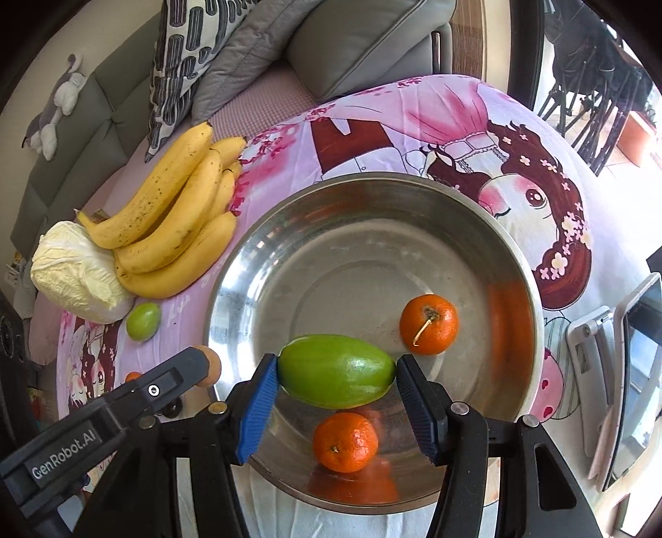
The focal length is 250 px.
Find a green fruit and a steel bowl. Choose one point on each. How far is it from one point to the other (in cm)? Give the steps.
Green fruit: pixel (325, 371), depth ≈ 10.8 cm
Steel bowl: pixel (336, 260), depth ≈ 20.1 cm
Difference in the image plane ≈ 6.0 cm
Depth difference = 20.1 − 10.8 = 9.3 cm
Straight-line distance = √(difference in the image plane² + depth difference²) = √(6.0² + 9.3²) = 11.1 cm
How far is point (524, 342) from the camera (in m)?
0.121
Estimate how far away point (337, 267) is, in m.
0.199
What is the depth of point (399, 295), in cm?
17.9
